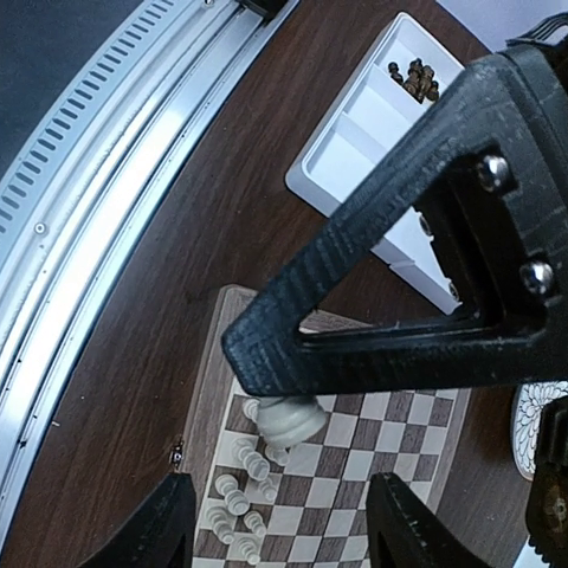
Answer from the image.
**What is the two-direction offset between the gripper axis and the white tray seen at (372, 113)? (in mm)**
100 millimeters right / 93 millimeters up

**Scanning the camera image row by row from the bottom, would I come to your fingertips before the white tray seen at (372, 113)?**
yes

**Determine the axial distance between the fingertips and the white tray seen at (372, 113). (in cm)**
36.9 centimeters

